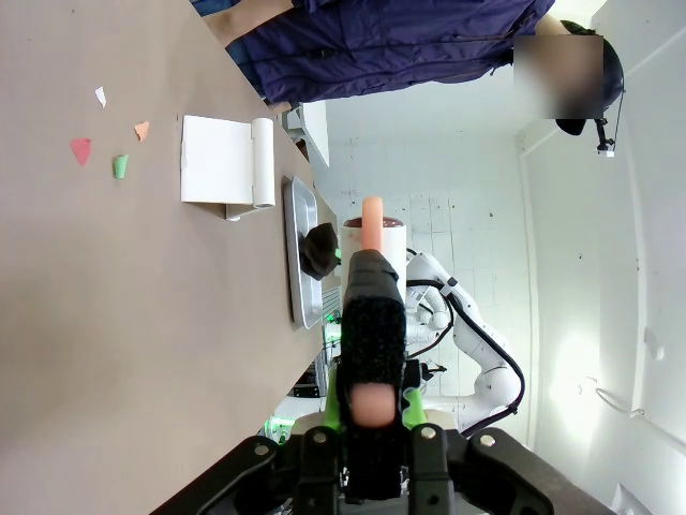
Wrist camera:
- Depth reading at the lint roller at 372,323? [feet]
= 0.3
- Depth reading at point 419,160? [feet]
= 13.1
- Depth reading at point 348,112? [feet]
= 11.8
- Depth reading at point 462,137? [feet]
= 12.8
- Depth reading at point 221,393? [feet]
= 1.5
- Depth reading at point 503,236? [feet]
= 12.5
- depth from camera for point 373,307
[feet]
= 0.3
